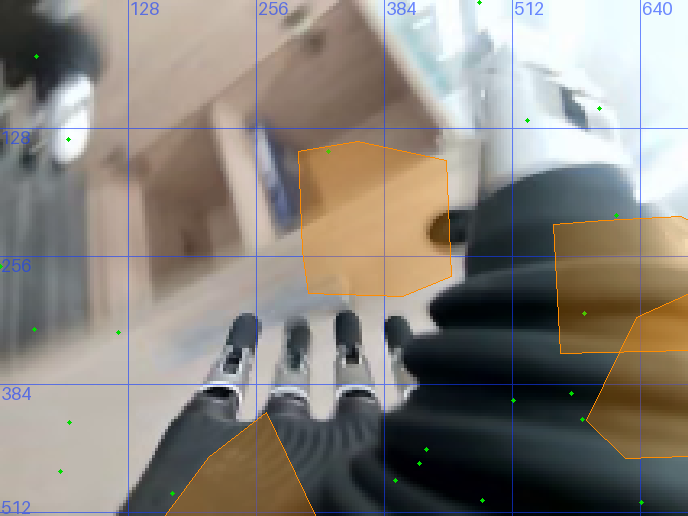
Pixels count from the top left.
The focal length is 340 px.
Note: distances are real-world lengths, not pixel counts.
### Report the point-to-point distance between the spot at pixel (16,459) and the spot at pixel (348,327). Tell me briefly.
Straight line: 681 mm.

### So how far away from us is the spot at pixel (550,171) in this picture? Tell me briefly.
125 mm or so.

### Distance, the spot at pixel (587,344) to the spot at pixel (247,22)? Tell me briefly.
Just about 712 mm.

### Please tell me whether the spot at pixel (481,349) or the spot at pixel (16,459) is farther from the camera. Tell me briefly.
My answer is the spot at pixel (16,459).

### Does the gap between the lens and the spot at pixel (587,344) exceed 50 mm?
Yep.

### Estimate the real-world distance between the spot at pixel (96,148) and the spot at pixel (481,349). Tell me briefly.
Somewhere around 940 mm.

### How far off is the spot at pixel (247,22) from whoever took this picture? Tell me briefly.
I'd estimate 598 mm.

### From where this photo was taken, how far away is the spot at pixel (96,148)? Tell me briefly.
It's 751 mm away.

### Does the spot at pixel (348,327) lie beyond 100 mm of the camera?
Yep.

